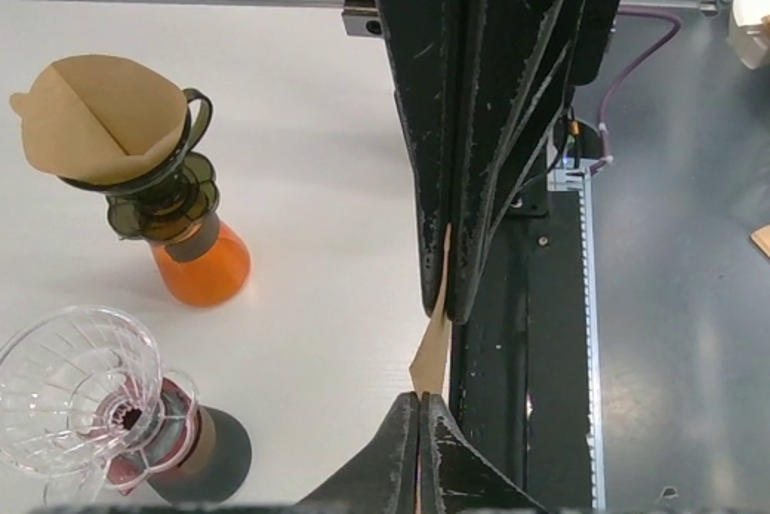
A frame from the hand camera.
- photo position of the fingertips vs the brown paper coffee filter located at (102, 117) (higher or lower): lower
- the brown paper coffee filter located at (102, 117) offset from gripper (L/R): left by 0.242 m
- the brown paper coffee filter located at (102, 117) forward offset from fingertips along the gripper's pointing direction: 0.325 m
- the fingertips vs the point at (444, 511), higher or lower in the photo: higher
